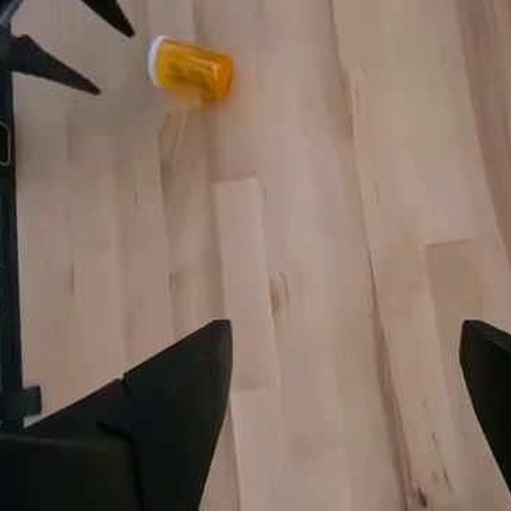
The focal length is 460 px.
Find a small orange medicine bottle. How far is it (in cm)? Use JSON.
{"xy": [190, 70], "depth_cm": 40.9}
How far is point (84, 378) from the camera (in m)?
0.420
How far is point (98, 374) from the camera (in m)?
0.419
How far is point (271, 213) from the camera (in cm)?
42.3
